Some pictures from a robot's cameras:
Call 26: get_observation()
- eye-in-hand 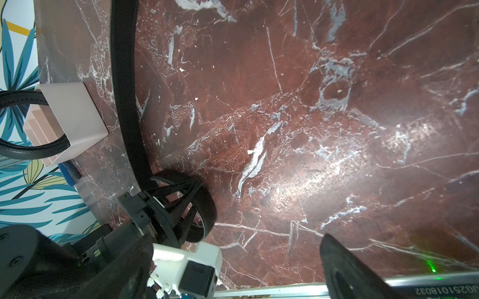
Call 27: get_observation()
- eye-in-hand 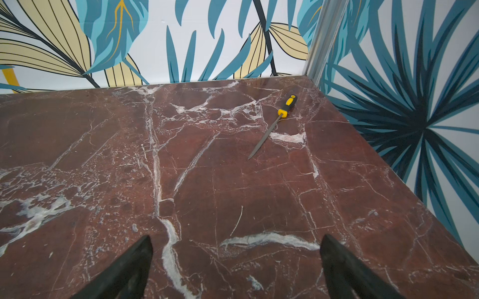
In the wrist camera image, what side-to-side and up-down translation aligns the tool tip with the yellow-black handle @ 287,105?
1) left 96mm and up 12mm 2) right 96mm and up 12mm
2
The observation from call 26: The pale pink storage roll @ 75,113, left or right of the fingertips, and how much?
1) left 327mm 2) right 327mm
1
